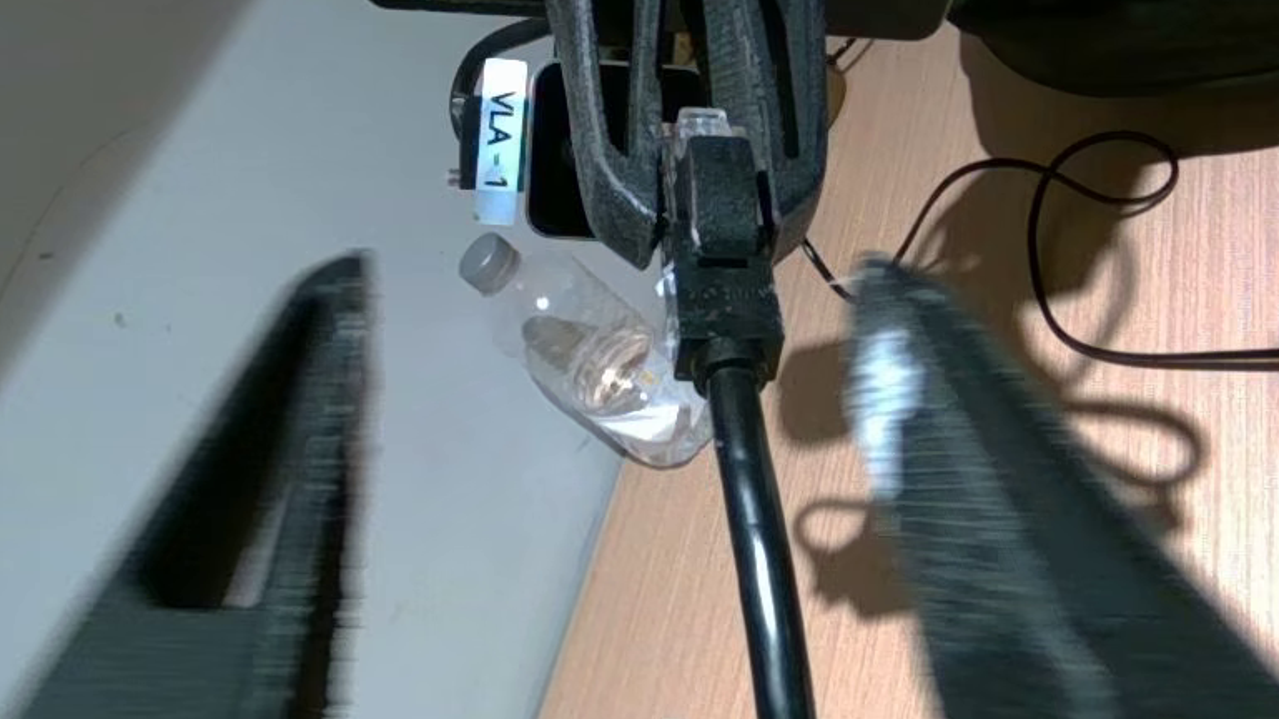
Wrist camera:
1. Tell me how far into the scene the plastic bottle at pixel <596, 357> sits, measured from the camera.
Approx. 63.1 centimetres
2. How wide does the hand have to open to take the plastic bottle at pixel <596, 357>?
Approx. 7.3 centimetres
